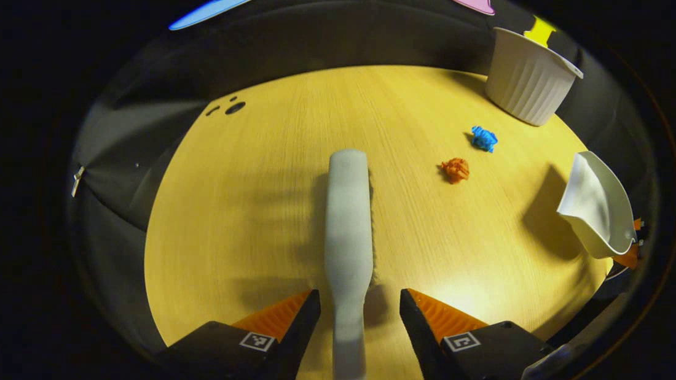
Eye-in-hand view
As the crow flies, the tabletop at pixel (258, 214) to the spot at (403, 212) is 15.4 cm.
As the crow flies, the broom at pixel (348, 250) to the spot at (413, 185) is 11.8 cm.
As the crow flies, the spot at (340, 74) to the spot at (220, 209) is 36.7 cm.
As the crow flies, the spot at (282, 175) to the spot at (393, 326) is 21.4 cm.
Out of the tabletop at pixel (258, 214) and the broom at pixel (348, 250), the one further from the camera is the tabletop.
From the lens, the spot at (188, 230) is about 20.2 cm away.
